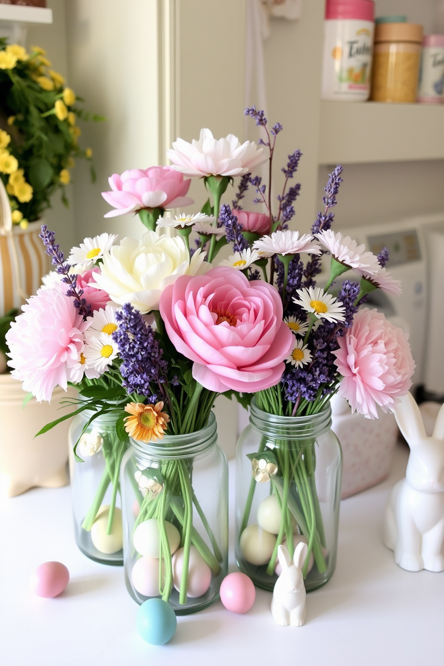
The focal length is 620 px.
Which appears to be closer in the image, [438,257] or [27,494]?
[27,494]

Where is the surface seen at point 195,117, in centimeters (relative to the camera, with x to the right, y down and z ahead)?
(-4, -29, 83)

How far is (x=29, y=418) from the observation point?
0.84 metres

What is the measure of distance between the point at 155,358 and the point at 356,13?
0.89m

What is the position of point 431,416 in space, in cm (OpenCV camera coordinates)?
(34, 13, 100)

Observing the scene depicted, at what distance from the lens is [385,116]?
121 cm

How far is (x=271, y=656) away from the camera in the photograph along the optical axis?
0.60m

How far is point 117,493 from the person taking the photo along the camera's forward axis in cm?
75

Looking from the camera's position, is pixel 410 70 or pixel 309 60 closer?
pixel 309 60

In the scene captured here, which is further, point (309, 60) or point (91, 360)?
point (309, 60)

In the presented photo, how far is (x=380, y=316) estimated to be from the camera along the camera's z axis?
60cm

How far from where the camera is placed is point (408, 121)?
4.13 feet

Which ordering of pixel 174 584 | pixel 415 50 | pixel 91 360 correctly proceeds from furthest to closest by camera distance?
1. pixel 415 50
2. pixel 174 584
3. pixel 91 360

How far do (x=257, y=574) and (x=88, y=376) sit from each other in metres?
0.31

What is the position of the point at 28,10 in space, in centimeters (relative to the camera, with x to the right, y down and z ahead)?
(-26, -44, 85)

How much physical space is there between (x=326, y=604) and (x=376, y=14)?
1.22 meters

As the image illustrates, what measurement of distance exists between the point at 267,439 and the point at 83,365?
218 mm

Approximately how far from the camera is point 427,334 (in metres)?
1.29

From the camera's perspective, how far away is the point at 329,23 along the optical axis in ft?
3.68

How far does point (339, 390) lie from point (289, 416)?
0.07 metres

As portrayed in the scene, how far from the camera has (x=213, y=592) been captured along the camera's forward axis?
2.19 ft

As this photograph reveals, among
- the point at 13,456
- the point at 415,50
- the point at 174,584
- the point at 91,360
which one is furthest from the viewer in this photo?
the point at 415,50

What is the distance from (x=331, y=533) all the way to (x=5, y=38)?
80cm
